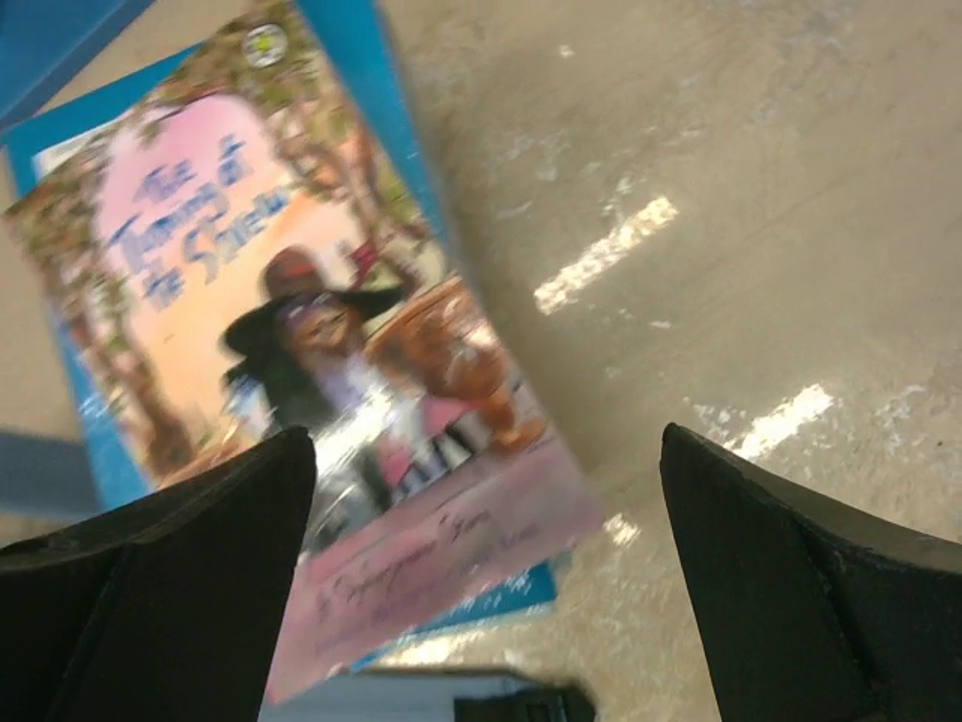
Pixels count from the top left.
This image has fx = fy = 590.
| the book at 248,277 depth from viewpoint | 19.2 cm |
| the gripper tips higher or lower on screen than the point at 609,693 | higher |
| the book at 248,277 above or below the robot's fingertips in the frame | above |
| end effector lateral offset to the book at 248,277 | left: 7.8 cm |
